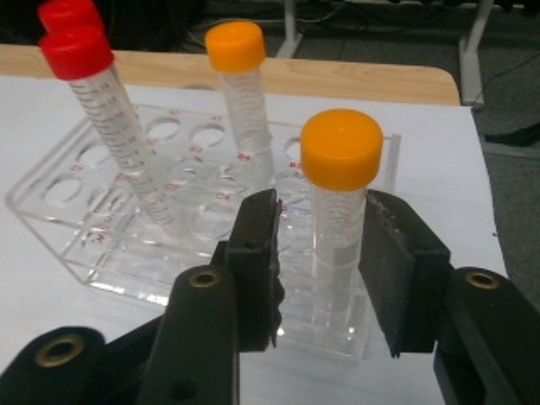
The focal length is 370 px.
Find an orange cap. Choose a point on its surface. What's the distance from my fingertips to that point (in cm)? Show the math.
Where the fingertips would meet: pixel (313, 223), depth ≈ 11.2 cm
Orange cap: pixel (341, 139), depth ≈ 8.9 cm
Ahead = object depth − fingertip depth = 8.9 − 11.2 = -2.3 cm
Right of the fingertips ≈ 0.5 cm
Down from the fingertips ≈ -2.2 cm
Straight-line distance = √(ahead² + right² + down²) = √((-2.3)² + 0.5² + (-2.2)²) = 3.2 cm
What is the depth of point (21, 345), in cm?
18.4
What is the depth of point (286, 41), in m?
1.60
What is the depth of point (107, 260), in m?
0.21
